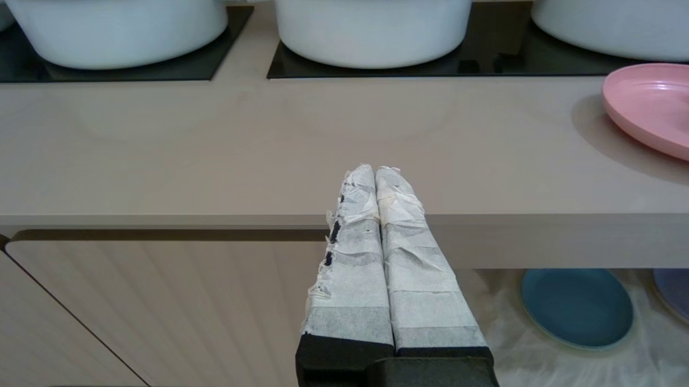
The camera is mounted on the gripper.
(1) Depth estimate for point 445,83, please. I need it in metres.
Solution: 0.45 metres
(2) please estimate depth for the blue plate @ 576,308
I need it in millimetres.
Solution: 650 millimetres
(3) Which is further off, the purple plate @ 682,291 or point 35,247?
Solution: The purple plate @ 682,291
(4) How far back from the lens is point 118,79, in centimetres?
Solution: 47 centimetres
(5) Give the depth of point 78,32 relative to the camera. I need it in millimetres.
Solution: 444 millimetres
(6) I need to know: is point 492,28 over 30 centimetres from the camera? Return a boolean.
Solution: True
